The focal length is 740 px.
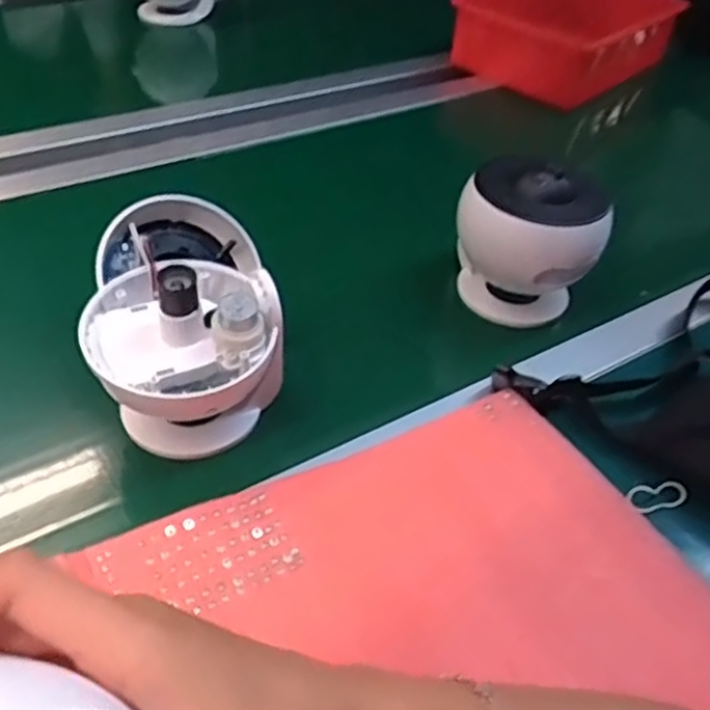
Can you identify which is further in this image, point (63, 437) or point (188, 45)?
point (188, 45)

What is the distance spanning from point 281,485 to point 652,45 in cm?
109.9

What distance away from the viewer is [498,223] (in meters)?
0.545

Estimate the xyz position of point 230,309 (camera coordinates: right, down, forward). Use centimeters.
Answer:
(-7.5, -2.7, 44.6)

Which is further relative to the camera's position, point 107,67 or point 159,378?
point 107,67

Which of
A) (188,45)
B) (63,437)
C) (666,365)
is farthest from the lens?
(188,45)

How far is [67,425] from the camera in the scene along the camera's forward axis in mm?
501

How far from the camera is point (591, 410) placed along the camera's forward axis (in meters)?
0.511

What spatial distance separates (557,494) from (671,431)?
9.2 cm

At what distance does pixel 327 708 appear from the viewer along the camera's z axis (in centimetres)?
21.3

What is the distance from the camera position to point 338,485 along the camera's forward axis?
0.462 metres

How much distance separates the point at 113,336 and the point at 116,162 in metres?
0.404

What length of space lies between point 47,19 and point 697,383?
141.4 centimetres

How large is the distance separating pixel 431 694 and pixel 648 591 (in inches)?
8.94

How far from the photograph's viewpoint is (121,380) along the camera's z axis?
433mm

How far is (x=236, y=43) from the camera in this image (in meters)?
1.464

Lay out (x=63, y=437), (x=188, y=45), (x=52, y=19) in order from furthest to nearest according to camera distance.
(x=52, y=19) → (x=188, y=45) → (x=63, y=437)

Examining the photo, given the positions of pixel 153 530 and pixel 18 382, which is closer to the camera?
pixel 153 530

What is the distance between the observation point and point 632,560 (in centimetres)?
42.9

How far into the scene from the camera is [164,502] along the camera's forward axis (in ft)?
1.777

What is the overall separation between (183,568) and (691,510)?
1.040ft

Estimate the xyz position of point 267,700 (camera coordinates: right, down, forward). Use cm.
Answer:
(-2.4, 9.4, 20.1)

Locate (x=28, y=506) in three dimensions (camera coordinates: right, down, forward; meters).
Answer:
(-0.196, 0.091, 0.442)
